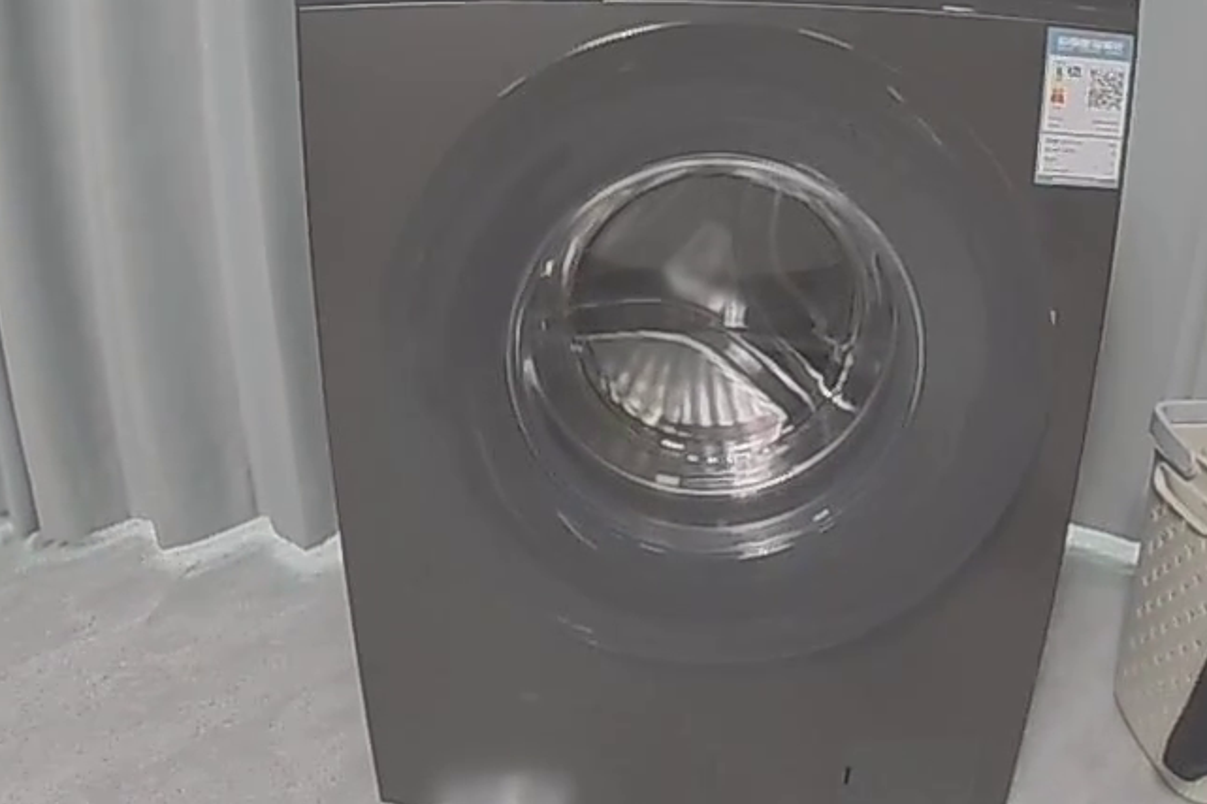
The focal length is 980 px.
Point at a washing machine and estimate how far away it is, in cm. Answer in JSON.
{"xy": [718, 145], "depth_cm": 65.7}
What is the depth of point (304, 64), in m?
0.639
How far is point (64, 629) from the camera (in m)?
1.123
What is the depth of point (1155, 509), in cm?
92.1
